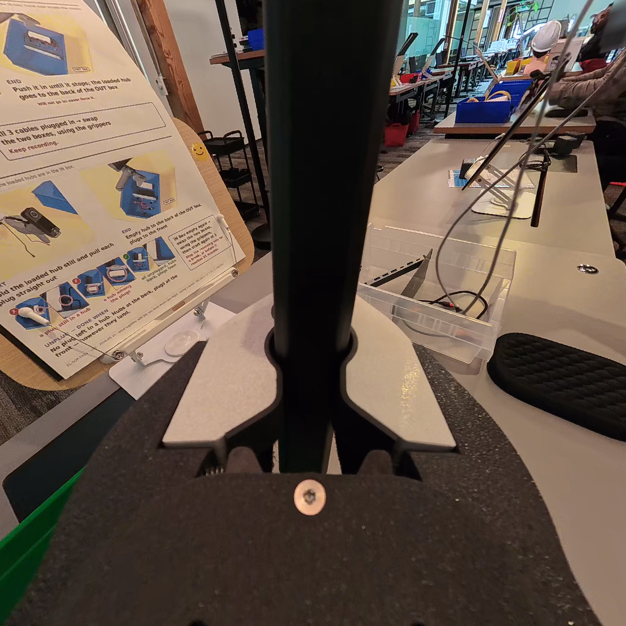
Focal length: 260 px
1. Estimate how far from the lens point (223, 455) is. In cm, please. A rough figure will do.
6 centimeters
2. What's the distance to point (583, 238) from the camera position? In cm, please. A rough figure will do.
70 centimeters
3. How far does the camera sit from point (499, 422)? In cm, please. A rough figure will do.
35 centimeters
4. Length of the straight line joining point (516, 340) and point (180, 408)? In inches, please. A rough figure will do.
20 inches
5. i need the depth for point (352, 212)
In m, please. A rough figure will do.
0.06 meters
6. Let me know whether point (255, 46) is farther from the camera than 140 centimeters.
yes
